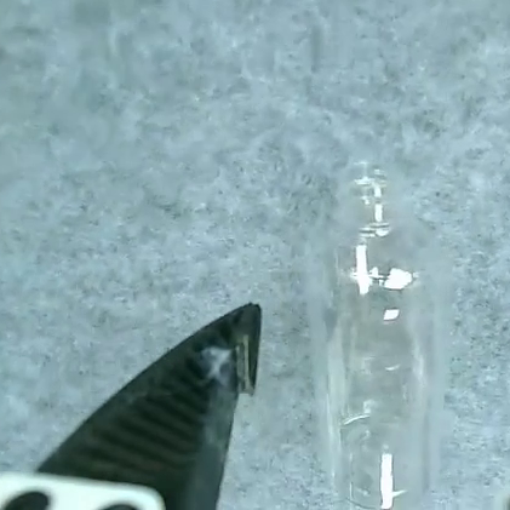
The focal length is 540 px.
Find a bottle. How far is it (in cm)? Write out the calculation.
Location: (379, 288)
Endpoints: (311, 336), (446, 336)
Apparent span = 446 − 311 = 135 px
Physical span ≈ 4.7 cm
Distance from the camera = focal length × physical span / apparent span = 540 × 4.7 / 135 = 18.8 cm
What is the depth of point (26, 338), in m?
0.205
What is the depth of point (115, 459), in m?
0.081
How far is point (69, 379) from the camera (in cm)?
21.4
